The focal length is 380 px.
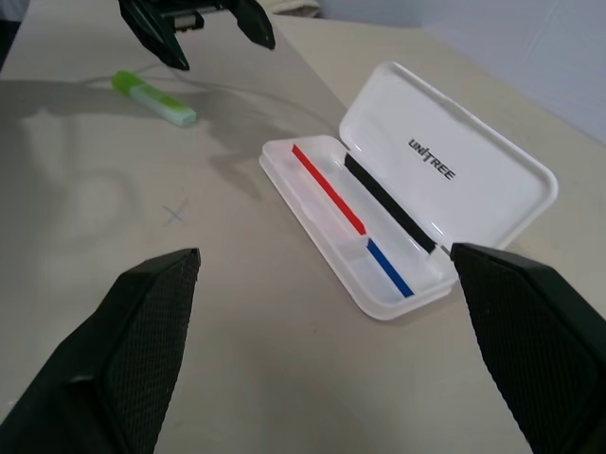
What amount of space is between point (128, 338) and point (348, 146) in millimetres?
356

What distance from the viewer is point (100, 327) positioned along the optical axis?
0.062m

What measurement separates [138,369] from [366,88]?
36.3 cm

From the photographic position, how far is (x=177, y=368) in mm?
84

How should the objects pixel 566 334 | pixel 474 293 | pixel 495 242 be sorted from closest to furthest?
pixel 566 334
pixel 474 293
pixel 495 242

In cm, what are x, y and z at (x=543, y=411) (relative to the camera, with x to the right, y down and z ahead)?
(4.5, 3.3, 6.6)

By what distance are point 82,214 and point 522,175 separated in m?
0.342

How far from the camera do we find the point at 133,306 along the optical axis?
6.6cm

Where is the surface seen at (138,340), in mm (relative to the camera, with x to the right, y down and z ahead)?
(-28, 20, 65)

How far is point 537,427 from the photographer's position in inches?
2.65

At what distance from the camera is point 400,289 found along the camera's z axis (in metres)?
0.292

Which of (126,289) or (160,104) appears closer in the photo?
(126,289)

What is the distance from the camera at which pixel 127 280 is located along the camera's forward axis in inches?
2.89

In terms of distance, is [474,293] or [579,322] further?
[474,293]

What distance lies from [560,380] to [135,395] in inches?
2.85

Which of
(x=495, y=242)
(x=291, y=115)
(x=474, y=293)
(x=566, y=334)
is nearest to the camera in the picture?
(x=566, y=334)

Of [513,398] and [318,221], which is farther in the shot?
[318,221]

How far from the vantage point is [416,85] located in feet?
1.101

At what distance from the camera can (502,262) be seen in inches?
3.14

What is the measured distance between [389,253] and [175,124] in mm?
269

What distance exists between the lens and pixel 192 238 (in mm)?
298

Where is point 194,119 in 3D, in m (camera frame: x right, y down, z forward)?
(-0.113, -0.120, 0.419)

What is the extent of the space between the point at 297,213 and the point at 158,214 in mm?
119
